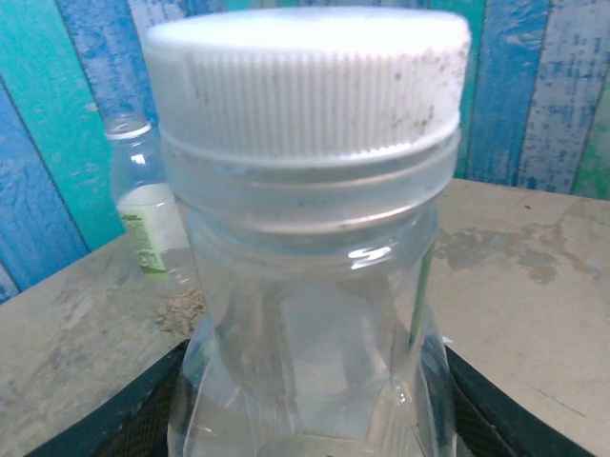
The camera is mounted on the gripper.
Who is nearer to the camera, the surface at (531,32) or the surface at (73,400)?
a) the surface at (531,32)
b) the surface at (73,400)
b) the surface at (73,400)
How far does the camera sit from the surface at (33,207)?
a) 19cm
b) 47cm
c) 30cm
b) 47cm
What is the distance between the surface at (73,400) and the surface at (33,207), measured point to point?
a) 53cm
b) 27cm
b) 27cm
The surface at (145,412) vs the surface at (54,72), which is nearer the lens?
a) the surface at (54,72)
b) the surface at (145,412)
b) the surface at (145,412)
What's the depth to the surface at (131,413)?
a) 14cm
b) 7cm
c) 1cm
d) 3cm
b) 7cm
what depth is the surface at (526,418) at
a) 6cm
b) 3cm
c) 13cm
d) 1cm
a) 6cm
